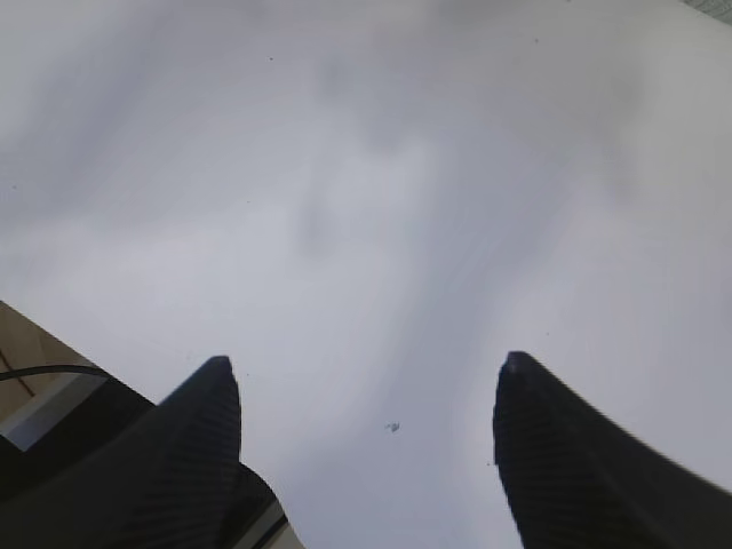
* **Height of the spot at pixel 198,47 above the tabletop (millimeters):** 0
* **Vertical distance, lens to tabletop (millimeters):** 318
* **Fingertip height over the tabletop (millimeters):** 201
